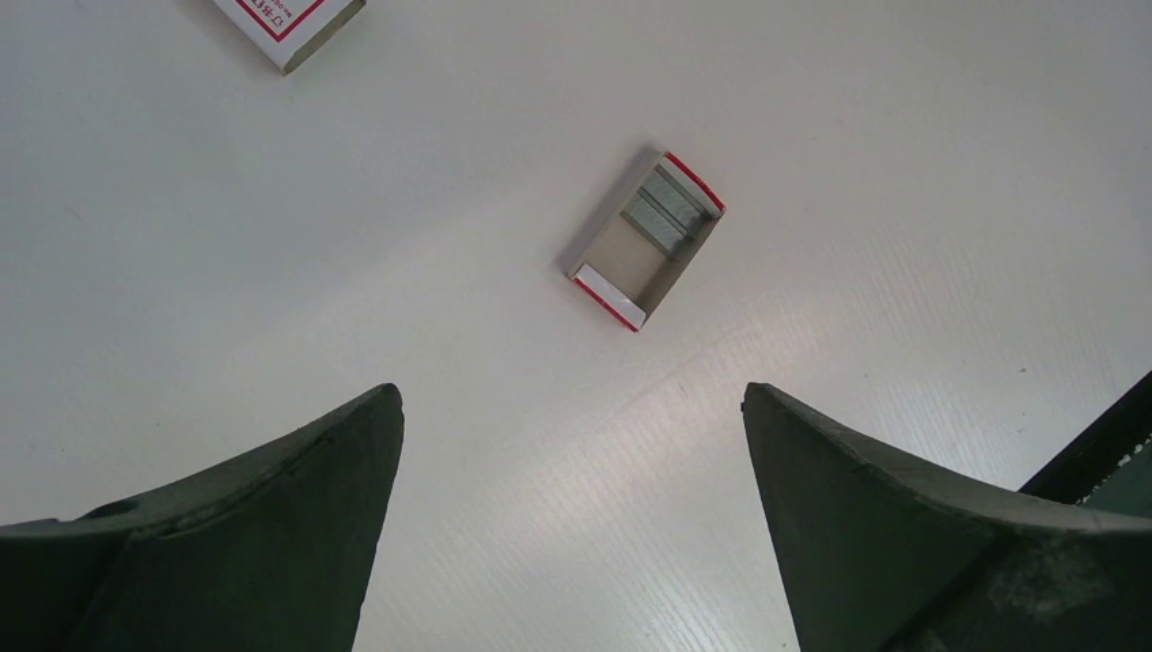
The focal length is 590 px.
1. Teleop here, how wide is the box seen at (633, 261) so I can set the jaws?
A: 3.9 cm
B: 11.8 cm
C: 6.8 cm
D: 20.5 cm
A
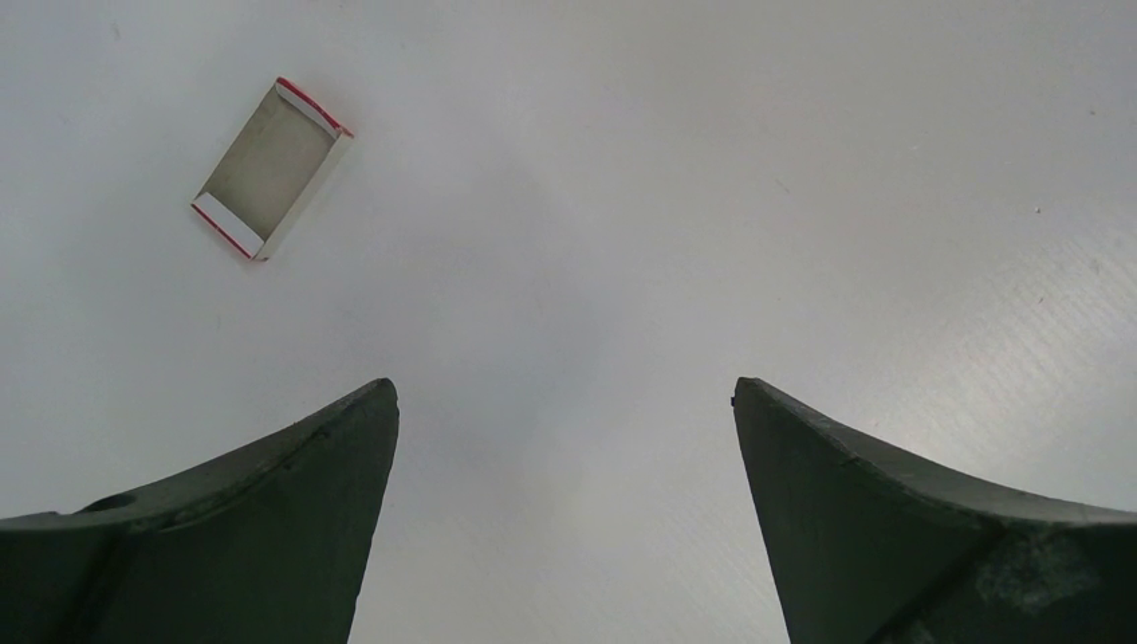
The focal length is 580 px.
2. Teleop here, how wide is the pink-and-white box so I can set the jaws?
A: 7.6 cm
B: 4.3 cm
B
